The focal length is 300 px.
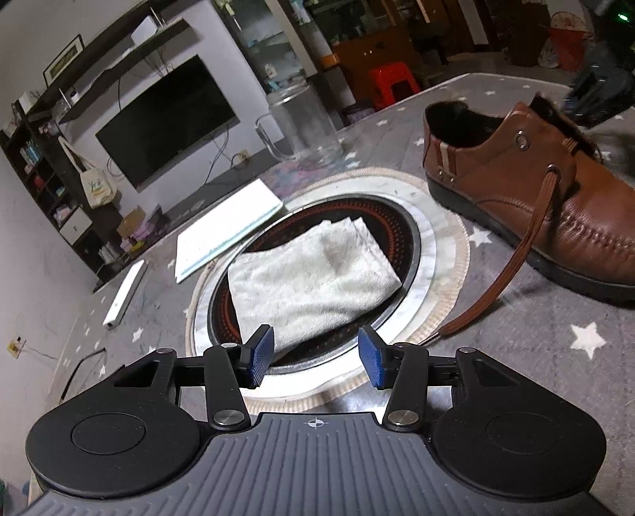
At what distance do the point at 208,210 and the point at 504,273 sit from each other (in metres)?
0.524

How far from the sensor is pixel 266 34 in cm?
148.7

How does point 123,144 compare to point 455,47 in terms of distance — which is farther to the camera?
point 455,47

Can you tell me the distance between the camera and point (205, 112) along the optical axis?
1.883 metres

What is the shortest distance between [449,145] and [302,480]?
0.707ft

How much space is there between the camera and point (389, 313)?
7.90 inches

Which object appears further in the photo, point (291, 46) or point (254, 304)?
point (291, 46)

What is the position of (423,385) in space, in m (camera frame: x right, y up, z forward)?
(0.030, -0.035, 0.074)

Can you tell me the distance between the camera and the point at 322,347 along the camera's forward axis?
20.5 centimetres

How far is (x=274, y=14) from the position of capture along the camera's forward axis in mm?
1347

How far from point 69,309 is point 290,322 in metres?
2.166

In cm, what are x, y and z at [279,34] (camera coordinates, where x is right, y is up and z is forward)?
(-23.7, 145.7, 149.3)

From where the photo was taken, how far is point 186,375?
0.087 meters

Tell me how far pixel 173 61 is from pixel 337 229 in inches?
86.98

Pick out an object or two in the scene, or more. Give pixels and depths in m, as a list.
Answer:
- table (535,357): 0.124 m

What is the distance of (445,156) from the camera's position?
199 mm

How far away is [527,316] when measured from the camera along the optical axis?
5.66 inches

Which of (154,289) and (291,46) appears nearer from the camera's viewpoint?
(154,289)
